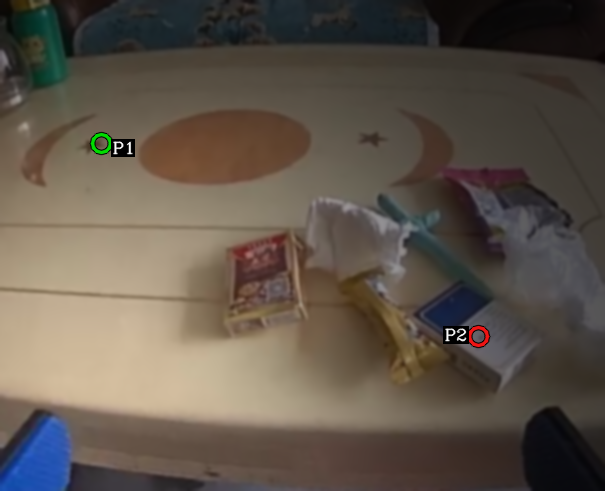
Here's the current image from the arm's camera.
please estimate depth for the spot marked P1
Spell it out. seventy centimetres
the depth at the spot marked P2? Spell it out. thirty-nine centimetres
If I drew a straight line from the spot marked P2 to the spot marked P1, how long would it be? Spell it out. fifty-four centimetres
